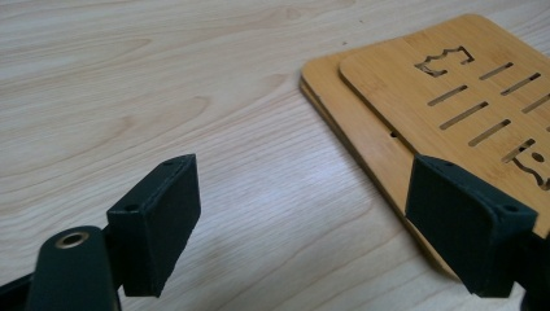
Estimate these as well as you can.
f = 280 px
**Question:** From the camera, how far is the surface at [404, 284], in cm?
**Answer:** Close to 11.7 centimeters.

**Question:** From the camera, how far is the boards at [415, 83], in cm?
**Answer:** Close to 17.0 centimeters.

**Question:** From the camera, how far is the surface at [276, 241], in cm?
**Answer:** Close to 12.2 centimeters.

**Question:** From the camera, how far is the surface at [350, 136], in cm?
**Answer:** Close to 14.6 centimeters.

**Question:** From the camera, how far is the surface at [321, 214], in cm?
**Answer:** Close to 13.0 centimeters.

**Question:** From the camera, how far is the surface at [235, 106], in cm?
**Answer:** Close to 15.9 centimeters.

